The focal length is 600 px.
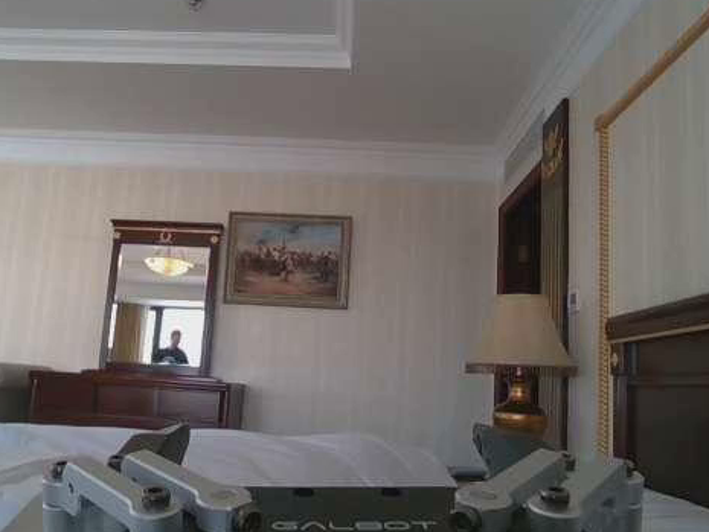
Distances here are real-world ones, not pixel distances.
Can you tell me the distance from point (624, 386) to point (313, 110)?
236.3 cm

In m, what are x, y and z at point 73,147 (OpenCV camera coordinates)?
(-1.925, -0.819, 3.990)

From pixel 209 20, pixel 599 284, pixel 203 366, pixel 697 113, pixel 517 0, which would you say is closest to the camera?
pixel 697 113

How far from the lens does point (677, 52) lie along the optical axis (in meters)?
1.903

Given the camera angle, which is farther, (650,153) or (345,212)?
(345,212)

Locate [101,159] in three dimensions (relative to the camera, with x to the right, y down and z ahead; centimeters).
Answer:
(-172.6, -73.1, 398.2)

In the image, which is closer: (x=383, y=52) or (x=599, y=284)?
(x=599, y=284)

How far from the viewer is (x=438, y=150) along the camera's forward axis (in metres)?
4.038

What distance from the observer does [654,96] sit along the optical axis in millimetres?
2035

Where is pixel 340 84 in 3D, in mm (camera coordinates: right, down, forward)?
(-79, -977, 3282)

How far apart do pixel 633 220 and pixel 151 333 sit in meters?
2.829

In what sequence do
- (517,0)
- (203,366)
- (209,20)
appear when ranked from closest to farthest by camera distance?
(517,0) < (209,20) < (203,366)

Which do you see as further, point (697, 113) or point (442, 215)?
point (442, 215)

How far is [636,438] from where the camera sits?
1.870 metres

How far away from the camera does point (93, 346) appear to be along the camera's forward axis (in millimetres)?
3736

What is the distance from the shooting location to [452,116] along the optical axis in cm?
360.1

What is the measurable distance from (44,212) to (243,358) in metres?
1.694

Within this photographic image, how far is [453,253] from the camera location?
153.86 inches

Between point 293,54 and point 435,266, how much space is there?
1586 mm

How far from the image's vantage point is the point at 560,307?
270.6 centimetres

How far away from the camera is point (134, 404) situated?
10.511 feet

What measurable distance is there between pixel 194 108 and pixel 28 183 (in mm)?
1369

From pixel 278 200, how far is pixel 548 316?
81.28 inches
